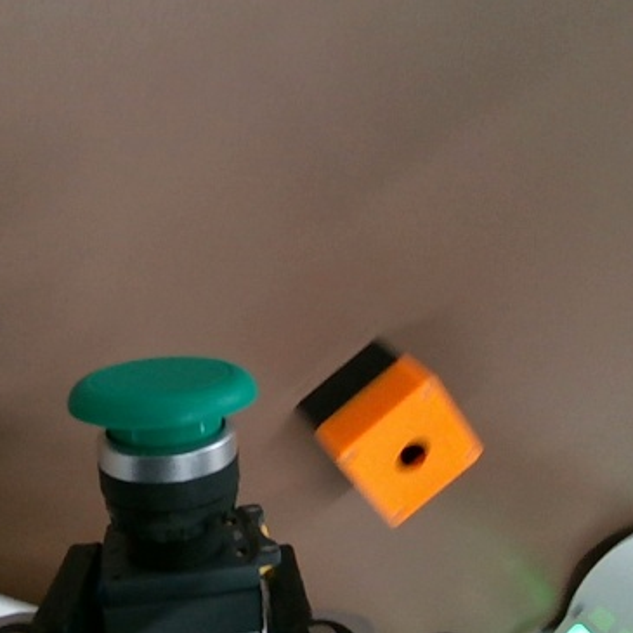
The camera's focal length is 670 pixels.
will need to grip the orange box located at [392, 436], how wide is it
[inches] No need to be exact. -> ~3 inches
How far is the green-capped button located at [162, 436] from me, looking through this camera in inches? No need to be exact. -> ~5 inches
